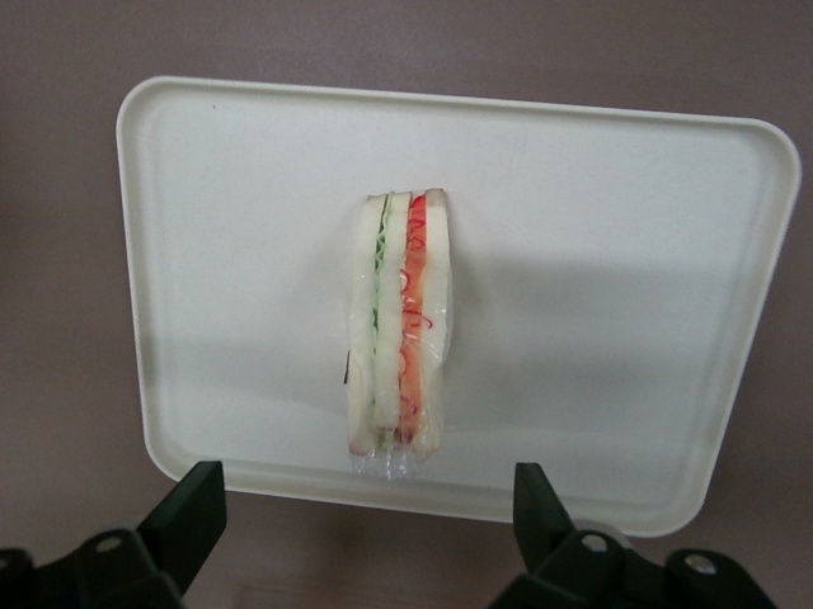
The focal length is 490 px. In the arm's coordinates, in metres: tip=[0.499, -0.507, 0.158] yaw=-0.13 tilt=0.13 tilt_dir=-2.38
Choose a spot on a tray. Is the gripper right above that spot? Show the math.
Tray: pixel (610, 317)
Going straight down, the gripper lands at: (396, 379)
Offset right in the image ≈ 0.123 m
Offset up in the image ≈ 0.010 m
Image right, in the arm's axes = (cos(yaw), sin(yaw)) = (cos(-0.13), sin(-0.13)) = (0.992, -0.130)
Image up, in the arm's axes = (-sin(yaw), cos(yaw)) = (0.130, 0.992)
Move = offset right × image right + offset up × image up = 0.123 × (0.992, -0.130) + 0.010 × (0.130, 0.992) = (0.123, -0.006) m
Target = tip + move = (0.499, -0.507) + (0.123, -0.006) = (0.622, -0.513) m
Length of the move = √(0.123² + (-0.006)²) = 0.123 m
Lined up (within 0.02 m)? 0.123 ≥ 0.02, so no
